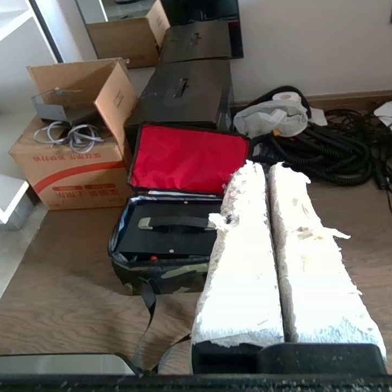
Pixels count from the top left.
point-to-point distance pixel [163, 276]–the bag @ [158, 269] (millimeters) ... 23
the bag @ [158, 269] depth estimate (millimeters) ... 744
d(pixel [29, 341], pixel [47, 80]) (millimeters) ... 737
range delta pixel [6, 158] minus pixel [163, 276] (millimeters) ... 435
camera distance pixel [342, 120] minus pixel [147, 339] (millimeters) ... 431
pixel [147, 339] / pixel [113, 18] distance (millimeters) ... 985
